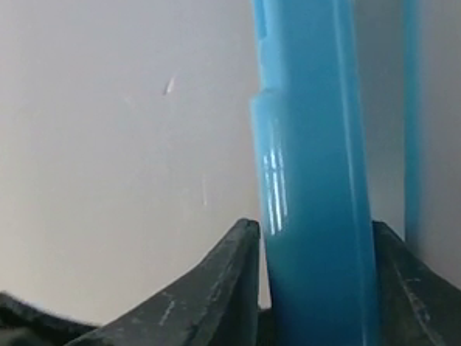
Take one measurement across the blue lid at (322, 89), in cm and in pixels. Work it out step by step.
Real size ≈ 1.7 cm
Endpoints: (260, 95), (357, 86)
Size in pixels = √((357 − 260)² + (95 − 86)²) = 97 px
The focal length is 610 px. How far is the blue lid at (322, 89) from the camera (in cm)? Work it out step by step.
Depth = focal length × real size / size in pixels = 610 × 1.7 / 97 = 10.7 cm
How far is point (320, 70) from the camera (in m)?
0.105
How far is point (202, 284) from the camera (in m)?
0.101
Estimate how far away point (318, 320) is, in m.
0.114
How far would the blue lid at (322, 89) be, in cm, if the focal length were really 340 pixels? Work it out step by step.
Depth = focal length × real size / size in pixels = 340 × 1.7 / 97 = 6.0 cm
